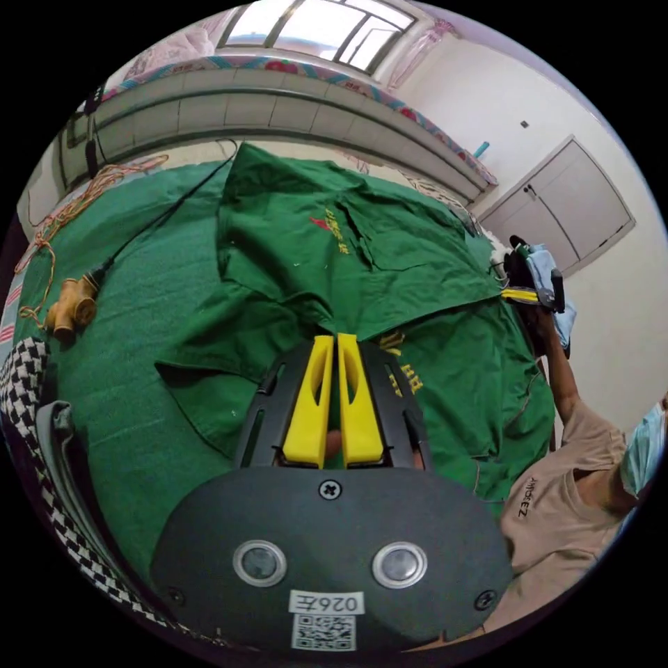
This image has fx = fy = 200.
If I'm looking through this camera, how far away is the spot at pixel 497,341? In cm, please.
42.8 cm
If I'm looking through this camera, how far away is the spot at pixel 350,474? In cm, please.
5.0 cm
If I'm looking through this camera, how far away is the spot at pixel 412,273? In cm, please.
35.4 cm
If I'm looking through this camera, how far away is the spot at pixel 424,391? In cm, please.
26.3 cm
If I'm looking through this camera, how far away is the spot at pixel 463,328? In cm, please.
37.9 cm
